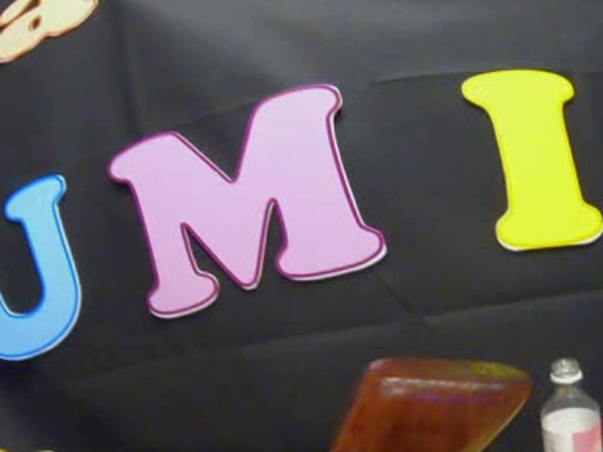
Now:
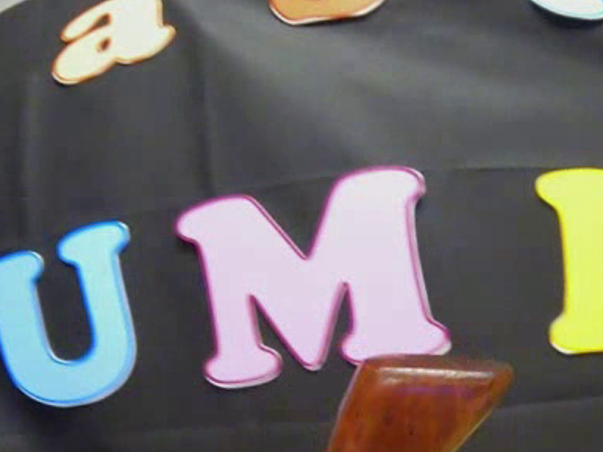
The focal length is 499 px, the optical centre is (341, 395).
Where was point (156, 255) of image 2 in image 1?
[93, 200]
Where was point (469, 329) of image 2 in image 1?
[405, 232]
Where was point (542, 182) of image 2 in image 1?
[468, 85]
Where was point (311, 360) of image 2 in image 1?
[248, 280]
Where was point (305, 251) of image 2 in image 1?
[231, 174]
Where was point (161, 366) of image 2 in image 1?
[106, 305]
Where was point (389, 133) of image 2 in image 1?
[307, 59]
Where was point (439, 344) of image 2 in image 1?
[376, 250]
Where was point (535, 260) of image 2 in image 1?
[468, 160]
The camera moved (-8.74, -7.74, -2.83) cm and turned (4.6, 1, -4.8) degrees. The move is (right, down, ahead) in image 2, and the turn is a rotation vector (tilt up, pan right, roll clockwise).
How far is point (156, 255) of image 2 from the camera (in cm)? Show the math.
Match in image 1: (93, 200)
Lens distortion: too large to triangulate
Depth ≈ 69.9 cm
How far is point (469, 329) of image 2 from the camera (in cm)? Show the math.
Match in image 1: (405, 232)
Lens distortion: too large to triangulate
Depth ≈ 67.3 cm
